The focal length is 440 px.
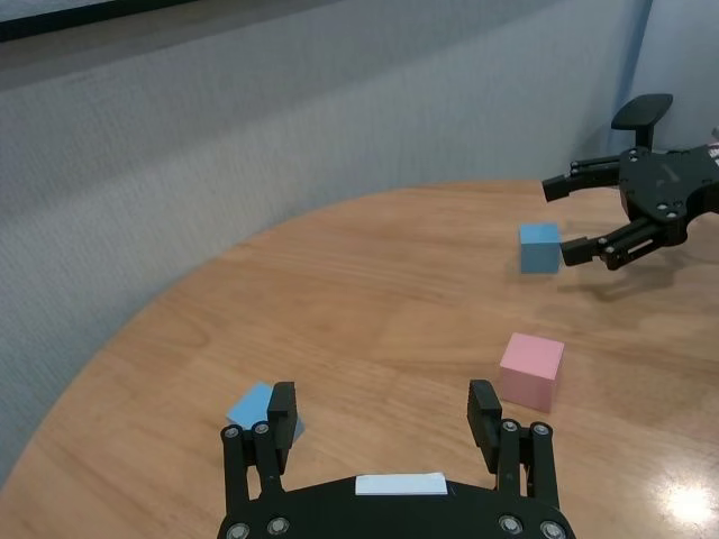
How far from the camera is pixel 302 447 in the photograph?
0.272 metres

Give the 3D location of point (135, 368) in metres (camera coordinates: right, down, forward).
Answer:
(-0.182, 0.079, 0.363)

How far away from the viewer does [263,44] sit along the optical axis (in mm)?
461

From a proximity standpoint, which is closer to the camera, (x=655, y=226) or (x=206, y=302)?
(x=655, y=226)

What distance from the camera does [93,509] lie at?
0.864 ft

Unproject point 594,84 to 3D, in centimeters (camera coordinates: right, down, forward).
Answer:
(58.0, -45.7, 105.4)

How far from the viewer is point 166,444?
0.293 meters

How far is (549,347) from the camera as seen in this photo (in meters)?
0.259

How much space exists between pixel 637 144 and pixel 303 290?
1.040 meters

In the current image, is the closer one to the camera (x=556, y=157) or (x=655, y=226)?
(x=655, y=226)

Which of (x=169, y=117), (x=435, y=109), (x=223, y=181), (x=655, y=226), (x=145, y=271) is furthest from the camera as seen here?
(x=435, y=109)

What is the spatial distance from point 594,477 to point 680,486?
3.7 cm

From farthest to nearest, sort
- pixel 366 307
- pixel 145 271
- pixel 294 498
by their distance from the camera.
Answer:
pixel 145 271, pixel 366 307, pixel 294 498

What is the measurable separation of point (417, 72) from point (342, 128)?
160 millimetres

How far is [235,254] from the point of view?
0.493 metres

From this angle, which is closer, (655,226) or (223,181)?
(655,226)

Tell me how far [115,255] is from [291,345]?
0.209 meters

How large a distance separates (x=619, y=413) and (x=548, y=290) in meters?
0.117

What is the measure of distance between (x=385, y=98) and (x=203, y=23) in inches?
10.48

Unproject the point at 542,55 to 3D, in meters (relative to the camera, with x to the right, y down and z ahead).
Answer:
(0.364, -0.425, 0.849)

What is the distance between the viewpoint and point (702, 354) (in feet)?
0.888

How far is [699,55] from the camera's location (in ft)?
3.340

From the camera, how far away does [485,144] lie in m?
0.809
